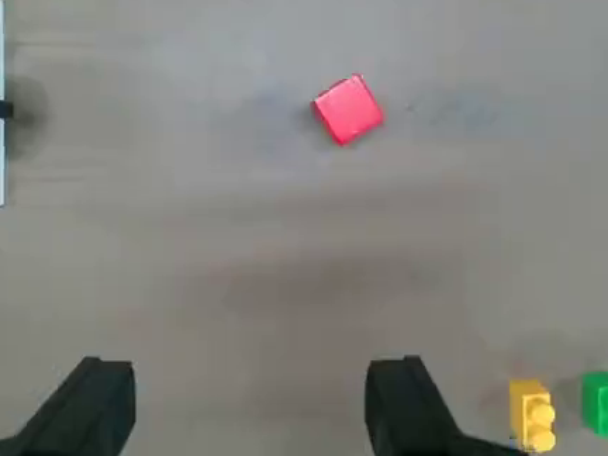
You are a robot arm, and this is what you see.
Find the distance between the red cube located at column 348, row 110 and the camera. A rough figure will do.

19 inches

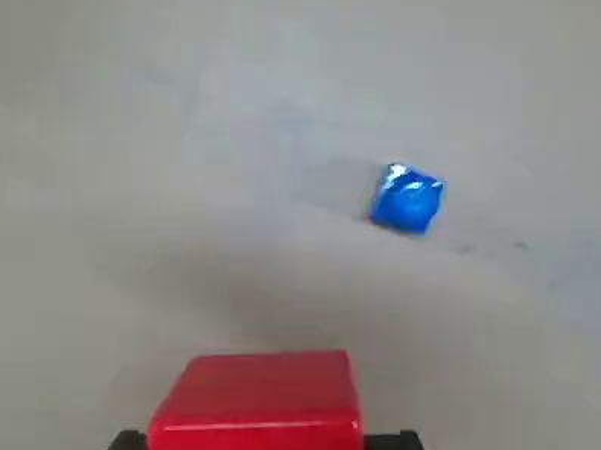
Find the distance between the blue wooden cube located at column 408, row 198 and the camera. A rough figure will do.

12 inches

